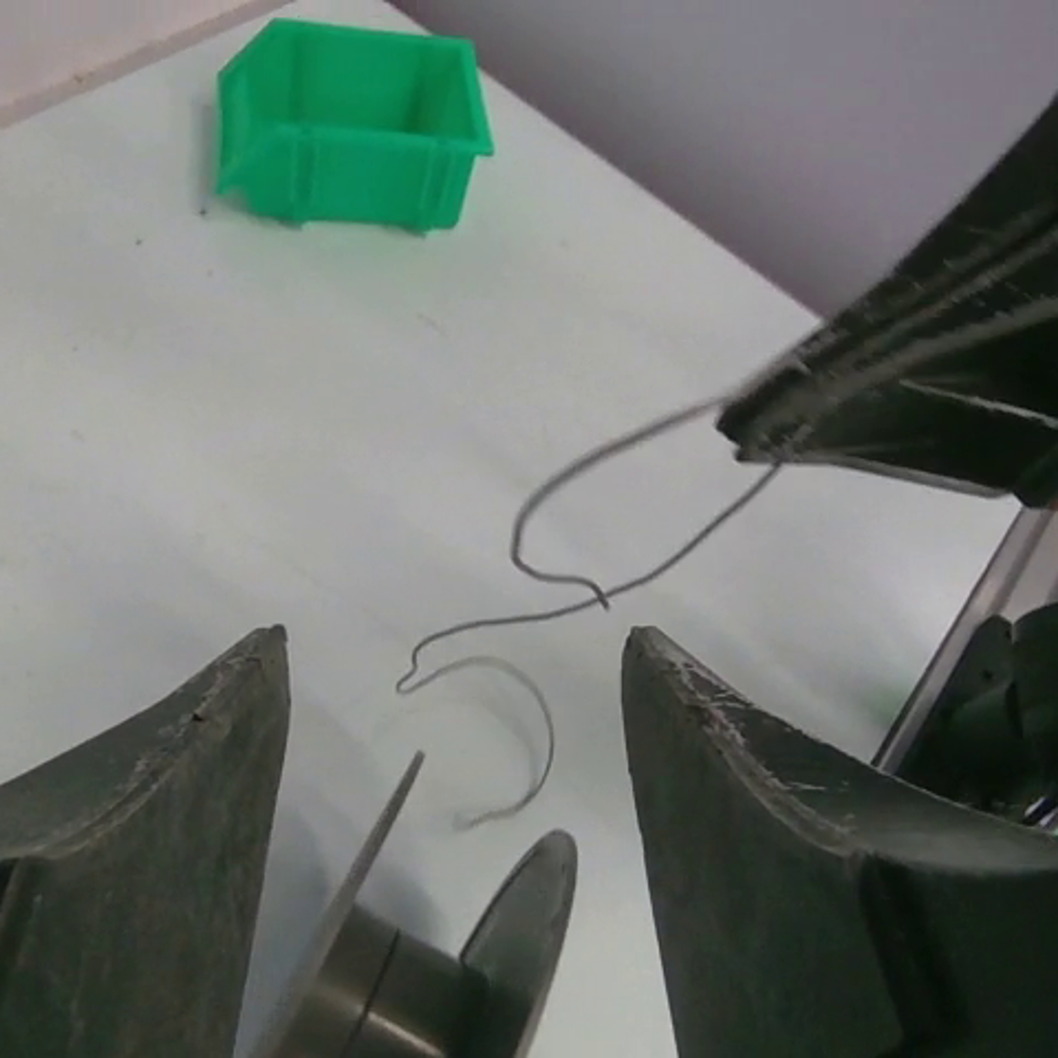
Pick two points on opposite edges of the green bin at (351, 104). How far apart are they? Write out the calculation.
Real size: about 18.6 cm
Opposite edges: (219, 117), (487, 132)
Apparent size = sqrt((487 - 219)^2 + (132 - 117)^2) = 268 px
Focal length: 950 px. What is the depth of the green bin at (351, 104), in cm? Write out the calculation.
Distance = focal length * real size / apparent size = 950 * 18.6 / 268 = 65.9 cm
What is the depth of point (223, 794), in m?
0.107
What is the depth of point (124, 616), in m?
0.501
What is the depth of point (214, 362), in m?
0.594
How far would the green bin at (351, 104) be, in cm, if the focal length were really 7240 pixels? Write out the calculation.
Distance = focal length * real size / apparent size = 7240 * 18.6 / 268 = 502.5 cm
